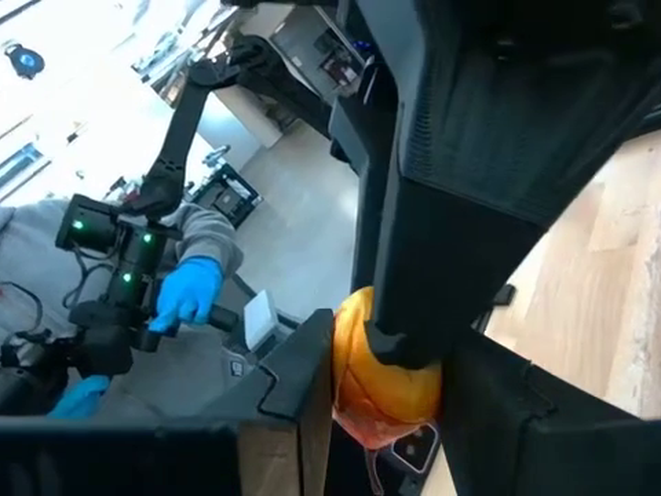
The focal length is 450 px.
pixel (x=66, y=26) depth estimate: 368.9 cm
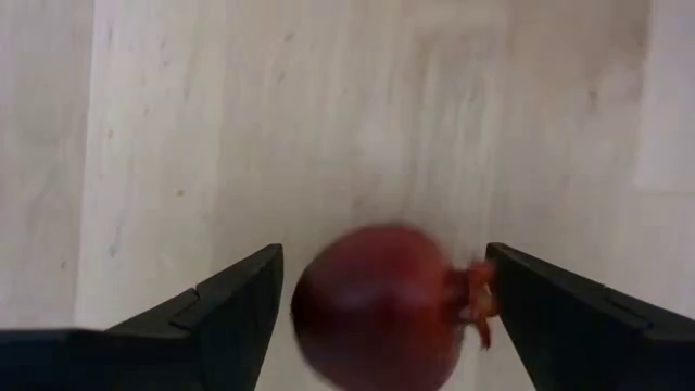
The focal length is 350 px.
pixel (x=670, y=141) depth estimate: 11.7 cm
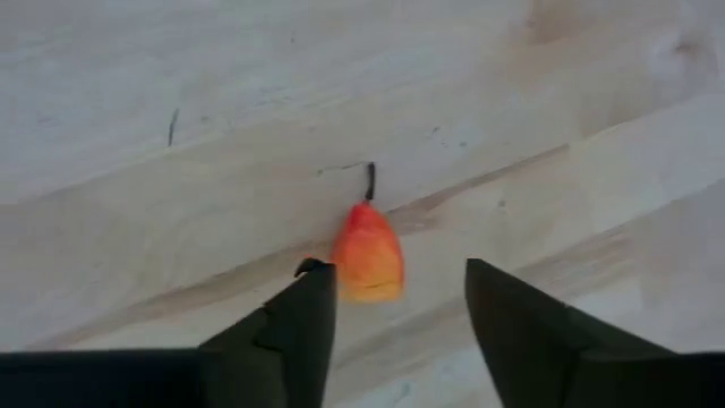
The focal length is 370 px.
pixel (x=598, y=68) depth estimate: 16.9 cm
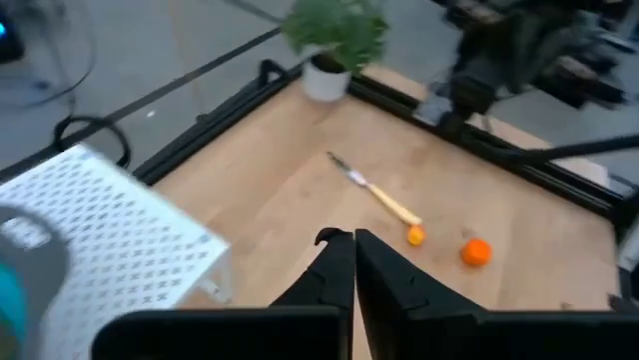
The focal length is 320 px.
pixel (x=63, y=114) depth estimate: 170.2 cm
